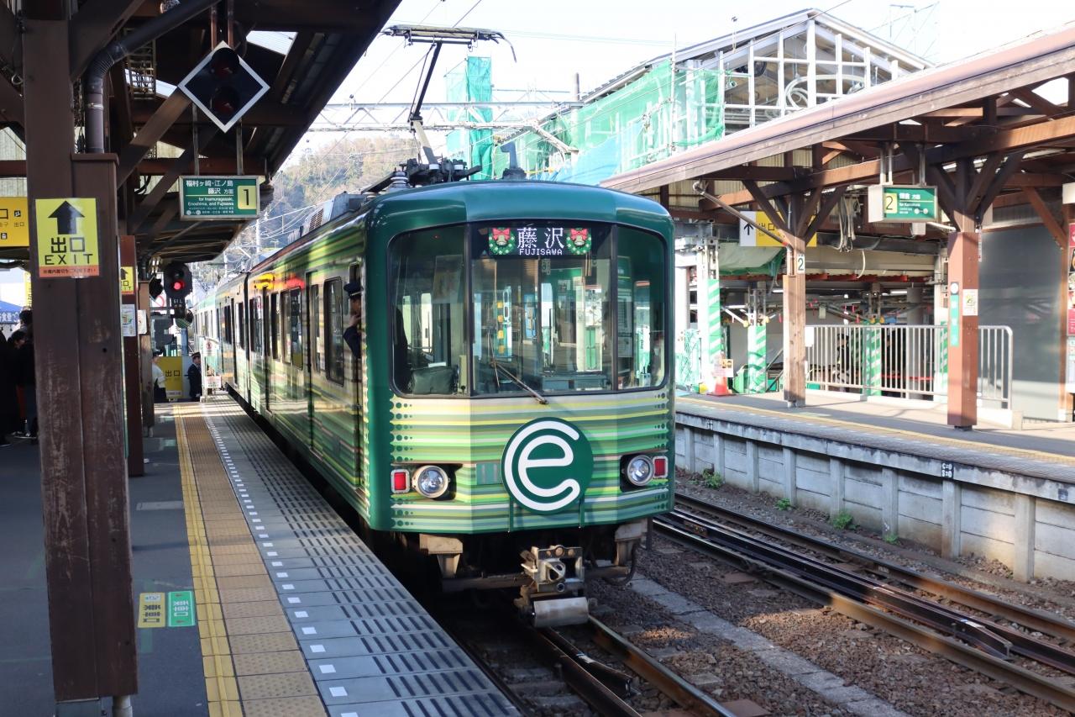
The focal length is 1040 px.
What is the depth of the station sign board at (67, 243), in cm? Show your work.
Opposite edges: (67, 198), (67, 277)
Real span ~ 28.7 cm
Span in pixels = 277 - 198 = 79 px
Distance from the camera = focal length * real span / span in pixels = 1040 * 28.7 / 79 = 377.8 cm
